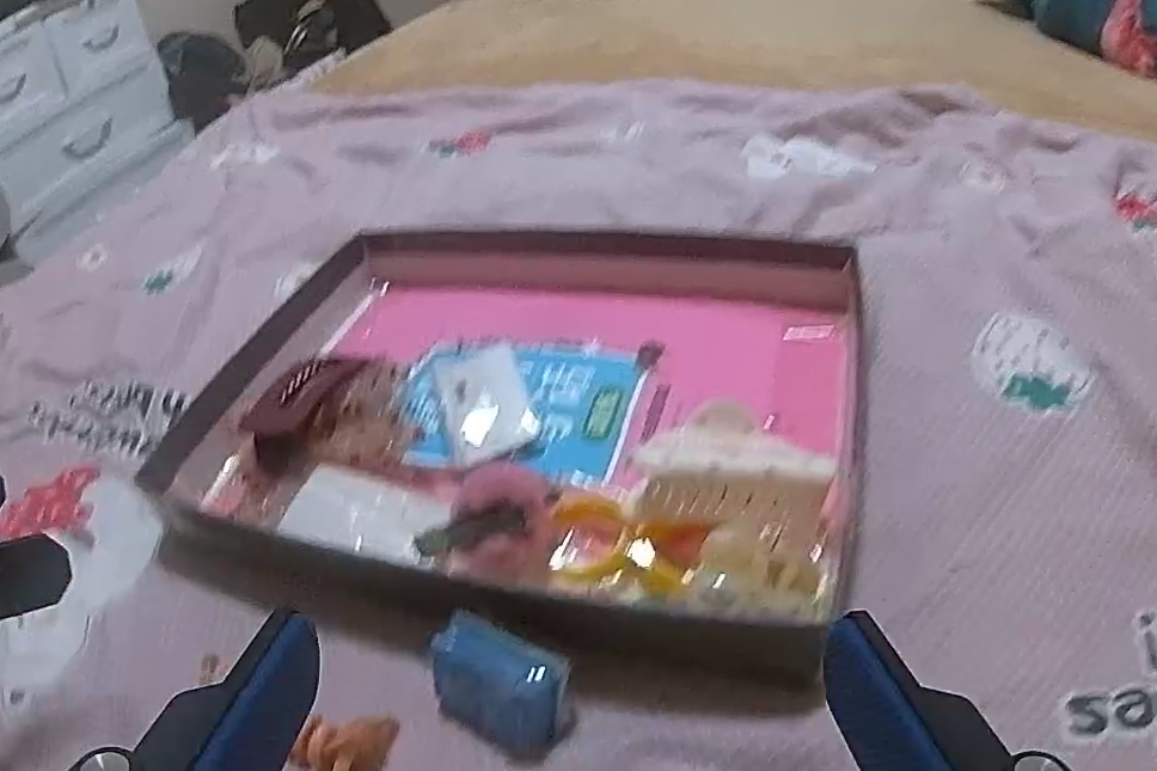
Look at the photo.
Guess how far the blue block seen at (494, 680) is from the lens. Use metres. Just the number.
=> 0.214
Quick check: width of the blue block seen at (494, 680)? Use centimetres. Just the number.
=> 4.9
